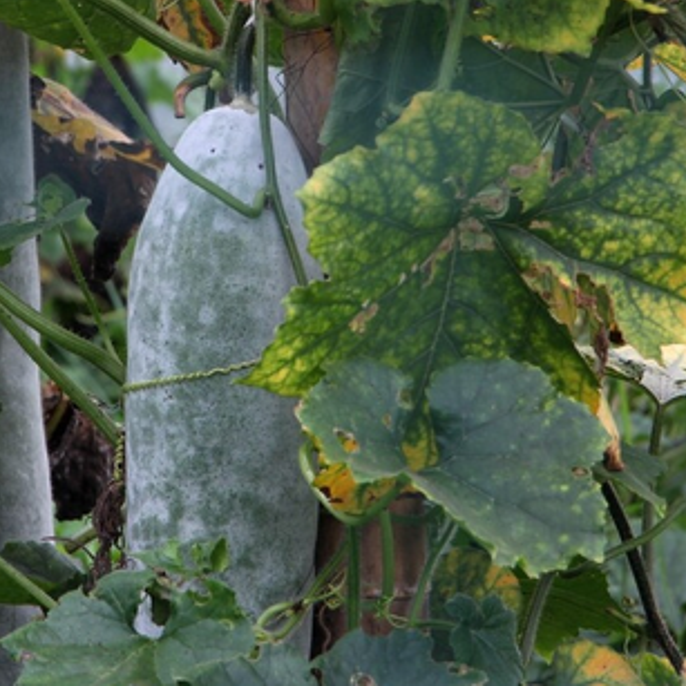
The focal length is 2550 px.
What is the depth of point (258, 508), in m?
1.866
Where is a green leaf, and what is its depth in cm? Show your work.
Pixel: (421, 255)
Opposite edges: (300, 394), (501, 108)
Size in the image = √((501 - 300)² + (394 - 108)²) = 350 px
Real size ≈ 24.0 cm
Depth = focal length × real size / size in the image = 2550 × 24.0 / 350 = 174.9 cm
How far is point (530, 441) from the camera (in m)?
1.719
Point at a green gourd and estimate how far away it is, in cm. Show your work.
Pixel: (215, 327)
Opposite edges: (211, 112), (251, 613)
Size in the image = √((251 - 211)² + (613 - 112)²) = 503 px
Real size ≈ 36.8 cm
Depth = focal length × real size / size in the image = 2550 × 36.8 / 503 = 186.6 cm
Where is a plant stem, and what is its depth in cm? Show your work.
Pixel: (271, 159)
Opposite edges: (255, 27), (296, 282)
Size in the image = √((296 - 255)² + (282 - 27)²) = 258 px
Real size ≈ 18.9 cm
Depth = focal length × real size / size in the image = 2550 × 18.9 / 258 = 186.8 cm
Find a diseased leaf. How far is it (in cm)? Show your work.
Pixel: (474, 452)
Opposite edges: (316, 387), (602, 508)
Size in the image = √((602 - 316)² + (508 - 387)²) = 311 px
Real size ≈ 20.9 cm
Depth = focal length × real size / size in the image = 2550 × 20.9 / 311 = 171.4 cm
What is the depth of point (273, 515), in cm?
187.2
